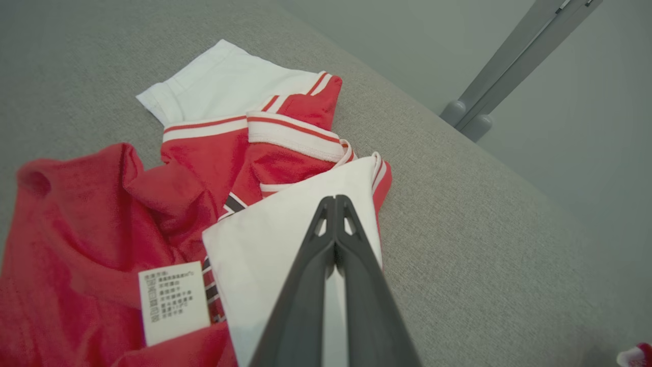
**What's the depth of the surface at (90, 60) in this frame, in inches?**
7.9 inches.

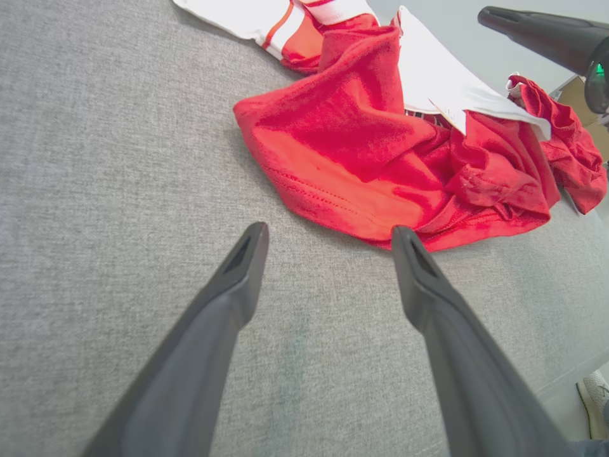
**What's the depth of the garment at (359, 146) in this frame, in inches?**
6.3 inches.

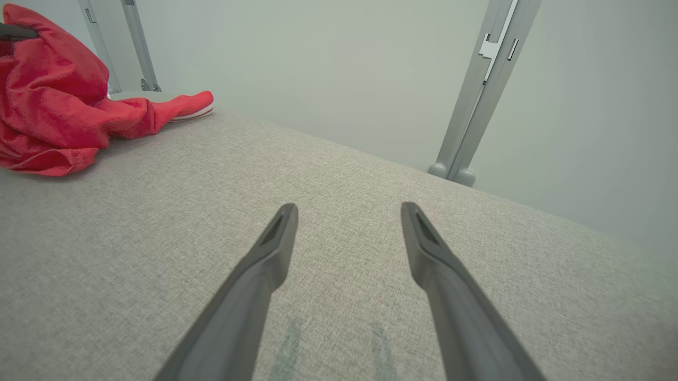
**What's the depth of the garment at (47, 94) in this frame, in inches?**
8.5 inches.

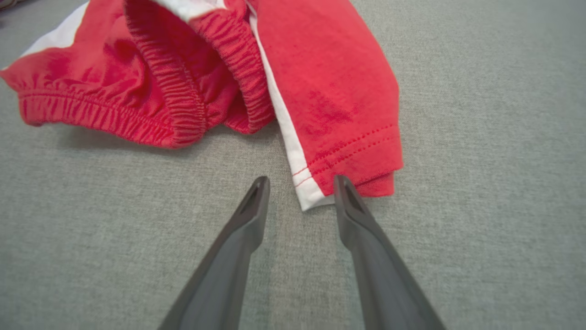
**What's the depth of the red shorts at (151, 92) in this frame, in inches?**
4.9 inches.

